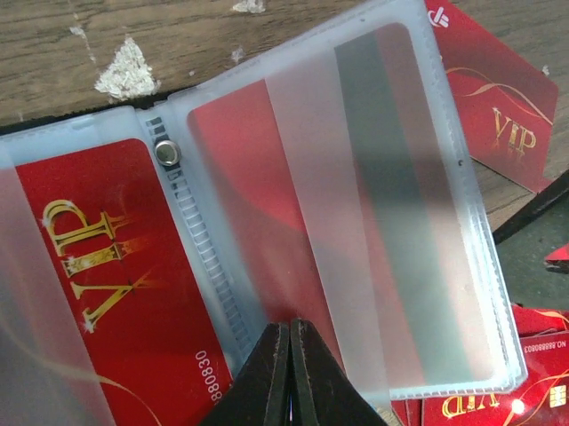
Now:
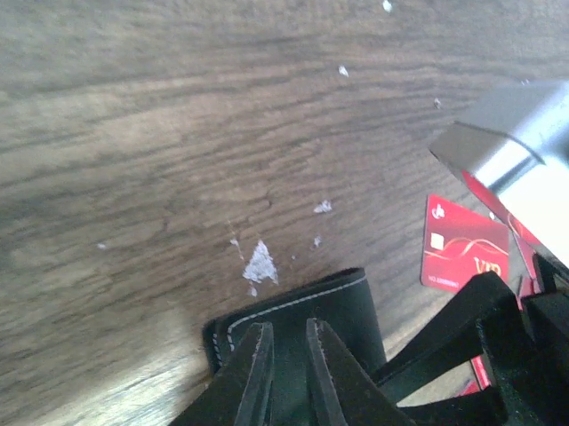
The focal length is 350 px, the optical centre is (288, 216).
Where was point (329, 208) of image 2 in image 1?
[260, 8]
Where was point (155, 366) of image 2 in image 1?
out of view
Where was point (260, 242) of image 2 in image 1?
[129, 40]
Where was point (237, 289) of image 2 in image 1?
[84, 107]
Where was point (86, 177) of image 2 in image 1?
out of view
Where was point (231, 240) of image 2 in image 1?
[71, 28]
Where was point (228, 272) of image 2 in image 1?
[64, 78]
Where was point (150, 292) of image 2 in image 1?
out of view
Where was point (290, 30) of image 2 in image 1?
out of view
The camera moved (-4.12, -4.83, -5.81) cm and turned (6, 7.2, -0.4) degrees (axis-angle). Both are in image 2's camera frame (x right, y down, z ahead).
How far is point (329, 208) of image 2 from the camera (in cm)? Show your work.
Same point in image 1: (260, 8)
Lens distortion: small
With the camera's turn undone = (260, 8) rotated by (-6, -7.2, 0.4) degrees = (219, 51)
Parallax in y = 51 - 208 = -157 px
Pixels from centre = 51 - 216 = -165 px
Depth = (focal length · move down - pixels from centre · move ahead) / parallax = (350 · (-4.83) - (-165) · (-5.81)) / (-157) = (-1690.5 - 958.65) / (-157) = -2649.15 / (-157) = 16.9 cm
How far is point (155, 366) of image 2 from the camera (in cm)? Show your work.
Same point in image 1: out of view, so can't triangulate
Estimated depth ≈ 12.1 cm
